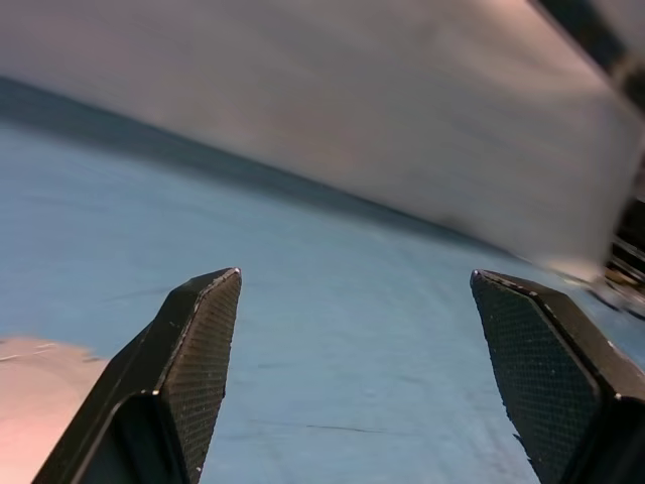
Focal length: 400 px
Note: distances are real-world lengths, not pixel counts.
Question: I'm wondering how far point (187, 437) is from point (118, 270). A rough figure will do.
Answer: 25 centimeters.

Question: I'm wondering how far point (164, 382) is from point (210, 359). A rough figure will do.
Answer: 2 centimeters.

Question: I'm wondering how far point (618, 461) is from point (160, 407). A rough figure will do.
Answer: 7 centimeters.

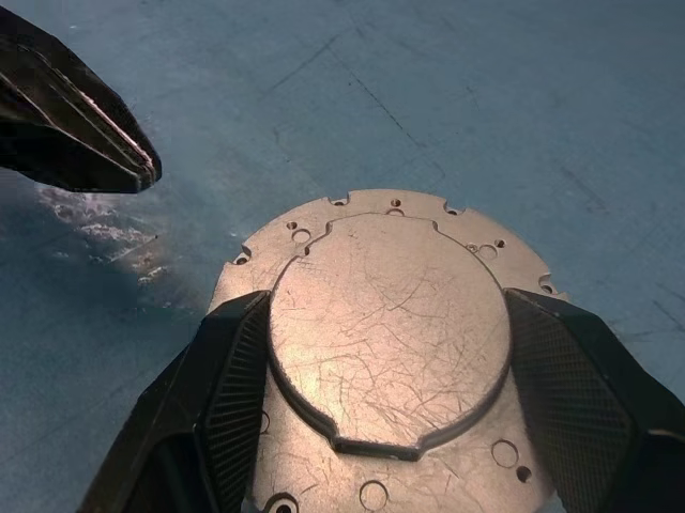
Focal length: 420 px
Question: I'm wondering how far point (195, 270) is from point (578, 175). A rough figure will do.
Answer: 17 centimeters.

Question: I'm wondering how far point (587, 451) is from point (124, 342). A rough figure will do.
Answer: 13 centimeters.

Question: I'm wondering how far point (580, 444) is from point (48, 128). A rough figure will do.
Answer: 12 centimeters.

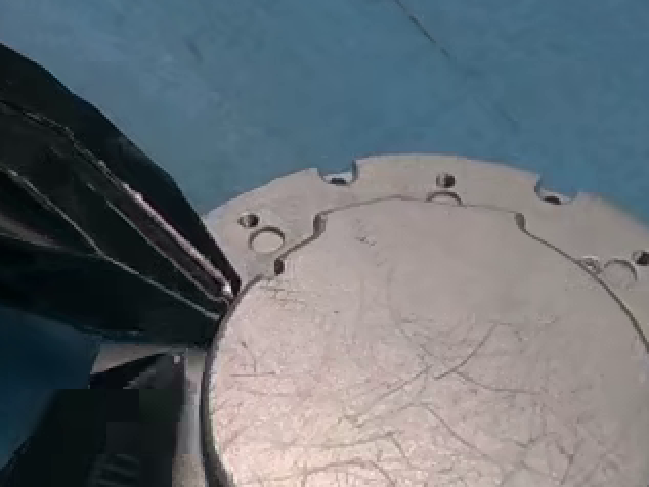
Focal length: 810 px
Question: I'm wondering how far point (353, 56) is from point (437, 176). A rough figure will do.
Answer: 8 centimeters.

Question: I'm wondering how far point (164, 23) is from point (375, 269). A rough figure will do.
Answer: 12 centimeters.

Question: I'm wondering how far point (596, 203) is from point (408, 158). A rough figure will do.
Answer: 3 centimeters.

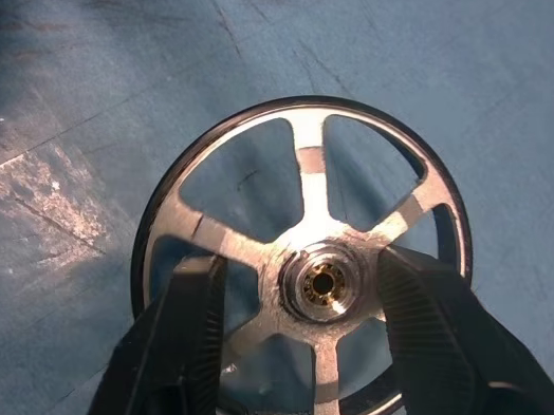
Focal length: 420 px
Question: I'm wondering how far point (32, 336) is from point (21, 265). A rough figure will do.
Answer: 2 centimeters.

Question: I'm wondering how far point (539, 372) is from point (539, 200). A rough figure will do.
Answer: 14 centimeters.

Question: I'm wondering how far point (394, 37) is from point (420, 217). A rough figure will do.
Answer: 10 centimeters.

